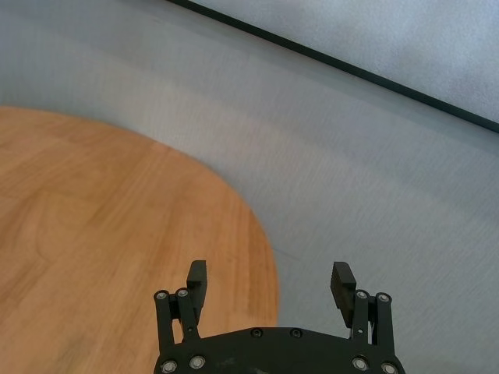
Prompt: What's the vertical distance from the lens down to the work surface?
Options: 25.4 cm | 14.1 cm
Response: 25.4 cm

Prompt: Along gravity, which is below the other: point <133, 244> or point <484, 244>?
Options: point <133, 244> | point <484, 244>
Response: point <133, 244>

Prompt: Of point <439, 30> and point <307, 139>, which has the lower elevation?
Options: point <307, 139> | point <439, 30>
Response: point <307, 139>

